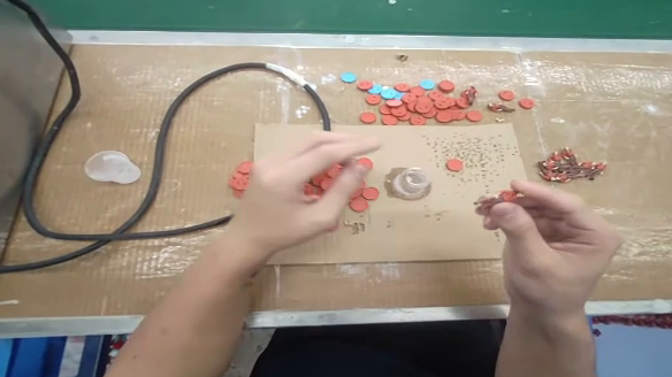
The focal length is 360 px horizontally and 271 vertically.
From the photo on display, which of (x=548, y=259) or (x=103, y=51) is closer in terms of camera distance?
(x=548, y=259)

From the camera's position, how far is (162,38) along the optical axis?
42.3 cm

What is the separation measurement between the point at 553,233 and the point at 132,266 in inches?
14.15

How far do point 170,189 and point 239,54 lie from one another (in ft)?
0.737

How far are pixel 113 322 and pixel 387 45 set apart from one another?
0.480 meters

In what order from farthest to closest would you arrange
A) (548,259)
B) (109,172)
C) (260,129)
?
(260,129) → (109,172) → (548,259)

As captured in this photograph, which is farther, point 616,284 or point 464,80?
point 464,80

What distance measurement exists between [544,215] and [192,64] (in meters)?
0.412

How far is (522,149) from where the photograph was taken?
0.394 metres

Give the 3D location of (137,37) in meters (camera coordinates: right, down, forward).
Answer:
(-0.235, -0.238, 0.424)

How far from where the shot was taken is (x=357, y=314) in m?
0.338

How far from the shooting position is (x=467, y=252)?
1.161 feet

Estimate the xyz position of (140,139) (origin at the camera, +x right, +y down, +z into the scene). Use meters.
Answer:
(-0.207, -0.069, 0.383)

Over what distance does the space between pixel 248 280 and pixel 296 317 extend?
3.56 inches

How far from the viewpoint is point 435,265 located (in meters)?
0.351

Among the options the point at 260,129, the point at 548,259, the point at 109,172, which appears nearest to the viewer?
the point at 548,259

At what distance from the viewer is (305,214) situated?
0.241m

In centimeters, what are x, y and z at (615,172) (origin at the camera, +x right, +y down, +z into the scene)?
(30.9, -2.3, 39.1)

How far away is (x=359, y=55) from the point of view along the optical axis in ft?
1.393

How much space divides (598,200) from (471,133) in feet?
0.535

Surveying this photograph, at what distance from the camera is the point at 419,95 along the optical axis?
1.330 feet

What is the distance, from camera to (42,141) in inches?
14.78
